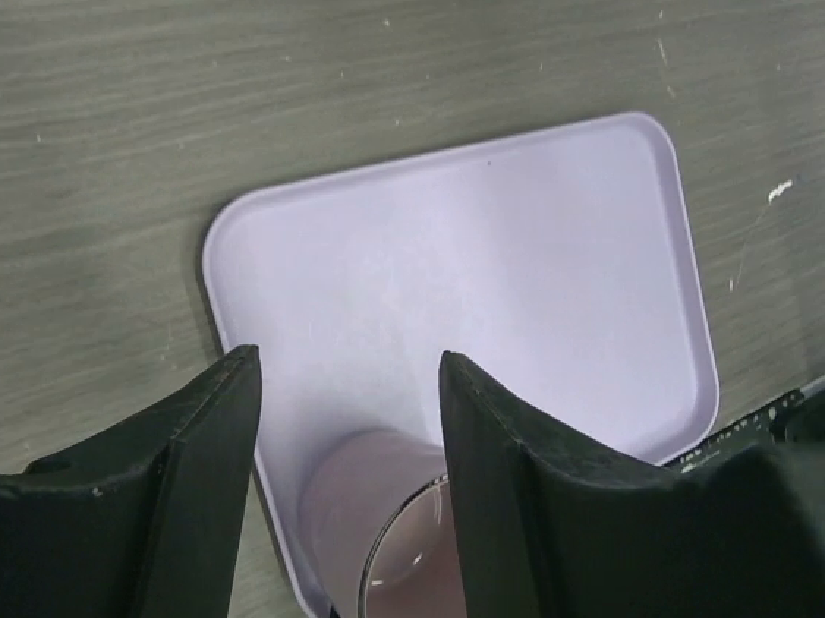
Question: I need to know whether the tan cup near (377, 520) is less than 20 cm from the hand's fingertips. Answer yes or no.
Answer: yes

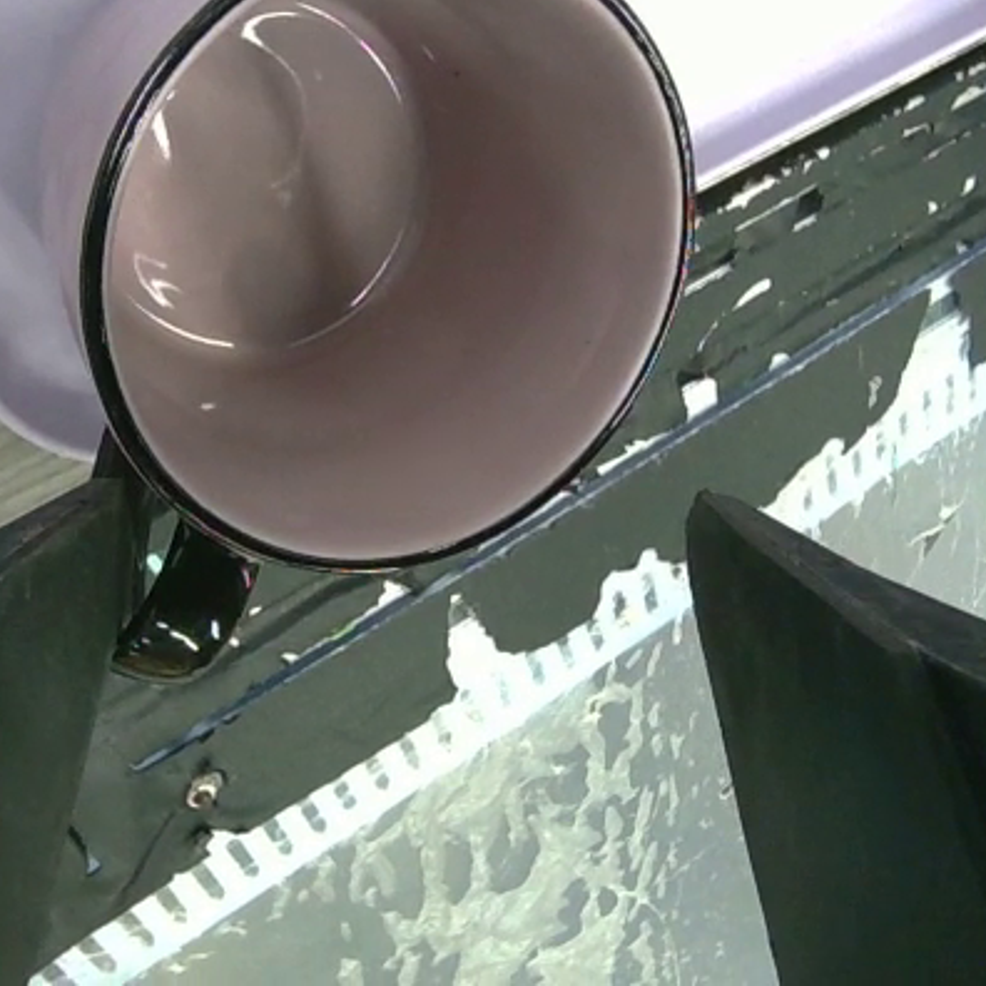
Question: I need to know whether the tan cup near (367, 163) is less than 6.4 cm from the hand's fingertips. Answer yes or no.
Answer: no

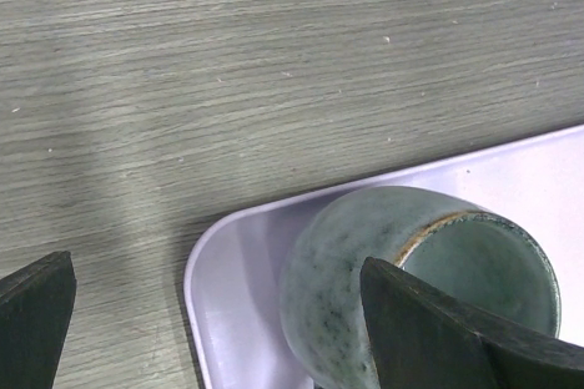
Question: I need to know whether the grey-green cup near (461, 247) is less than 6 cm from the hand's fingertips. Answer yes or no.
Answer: no

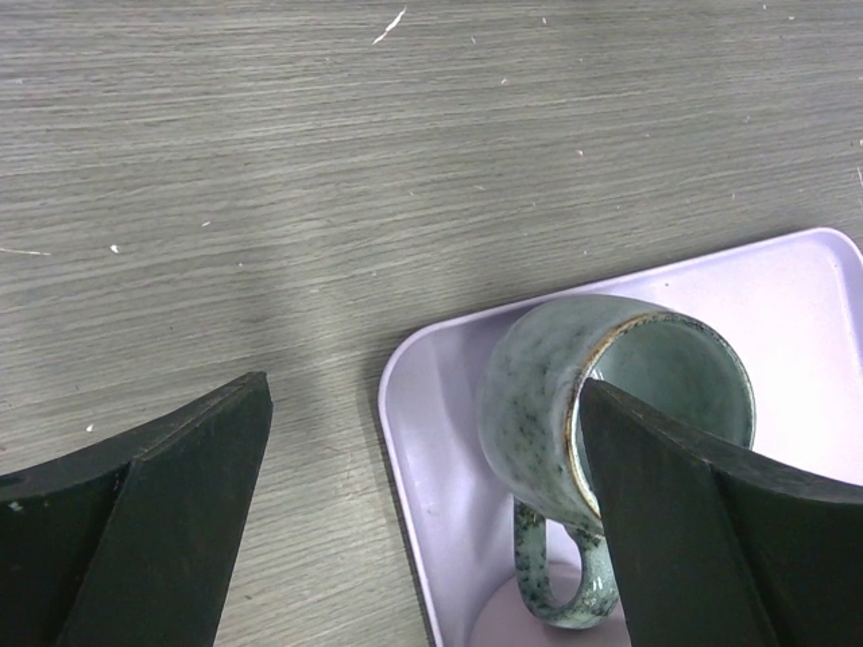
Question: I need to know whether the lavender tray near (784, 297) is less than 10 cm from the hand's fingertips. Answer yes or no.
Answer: no

